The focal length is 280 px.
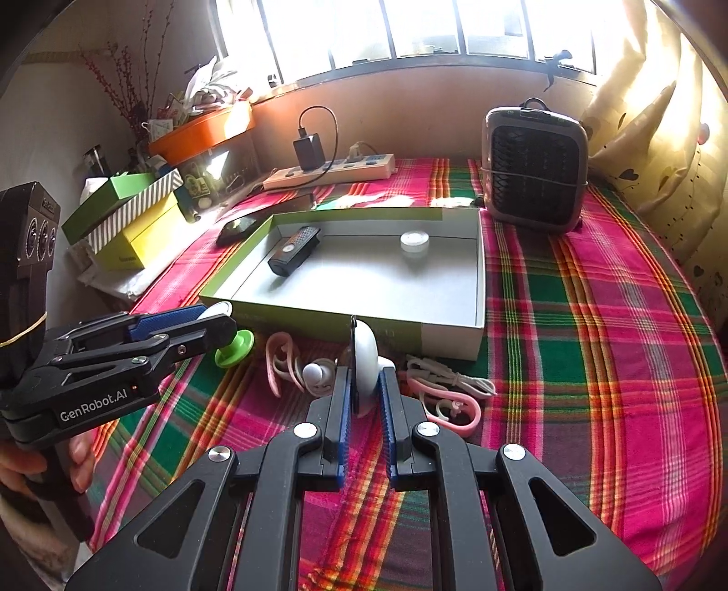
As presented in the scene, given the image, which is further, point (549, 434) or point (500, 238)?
point (500, 238)

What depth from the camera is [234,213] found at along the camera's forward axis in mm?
473

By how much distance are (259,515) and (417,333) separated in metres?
0.139

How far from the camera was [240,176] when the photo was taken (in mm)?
593

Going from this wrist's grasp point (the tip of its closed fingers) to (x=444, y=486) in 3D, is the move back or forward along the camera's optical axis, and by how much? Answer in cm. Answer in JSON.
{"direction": "back", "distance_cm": 7.6}

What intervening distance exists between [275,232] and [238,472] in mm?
309

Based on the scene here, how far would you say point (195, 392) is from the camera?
0.198 m

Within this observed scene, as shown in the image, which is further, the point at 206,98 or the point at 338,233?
the point at 206,98

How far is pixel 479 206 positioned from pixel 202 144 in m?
0.545

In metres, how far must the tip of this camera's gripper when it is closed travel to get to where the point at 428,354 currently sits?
0.068

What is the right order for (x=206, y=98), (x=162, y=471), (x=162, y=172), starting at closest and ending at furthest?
(x=162, y=471), (x=206, y=98), (x=162, y=172)

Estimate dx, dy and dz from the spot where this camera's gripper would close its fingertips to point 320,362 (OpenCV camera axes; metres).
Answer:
(-0.028, 0.000, 0.050)

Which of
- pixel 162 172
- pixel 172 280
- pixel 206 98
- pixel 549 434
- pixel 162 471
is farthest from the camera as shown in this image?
pixel 162 172

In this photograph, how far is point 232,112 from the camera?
18.28 inches

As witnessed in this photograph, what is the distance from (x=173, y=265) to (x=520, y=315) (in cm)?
47.3

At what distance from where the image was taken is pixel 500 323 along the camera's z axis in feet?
0.624

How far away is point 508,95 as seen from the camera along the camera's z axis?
14.21 inches

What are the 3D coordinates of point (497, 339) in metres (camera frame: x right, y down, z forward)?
(0.096, 0.024, 0.182)

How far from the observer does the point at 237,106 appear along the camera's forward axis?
0.469 metres

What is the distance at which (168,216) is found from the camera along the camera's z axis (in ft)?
1.478

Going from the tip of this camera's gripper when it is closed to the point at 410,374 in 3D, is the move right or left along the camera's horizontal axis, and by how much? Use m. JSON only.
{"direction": "right", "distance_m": 0.028}

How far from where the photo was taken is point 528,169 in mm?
219

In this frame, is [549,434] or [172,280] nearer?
[549,434]

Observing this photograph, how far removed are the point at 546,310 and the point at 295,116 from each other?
64.7 cm

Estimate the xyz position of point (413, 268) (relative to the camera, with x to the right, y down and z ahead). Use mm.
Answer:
(47, -33, 249)

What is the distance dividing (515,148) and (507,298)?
0.152m

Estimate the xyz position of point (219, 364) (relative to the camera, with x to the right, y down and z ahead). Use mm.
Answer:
(-92, 38, 163)
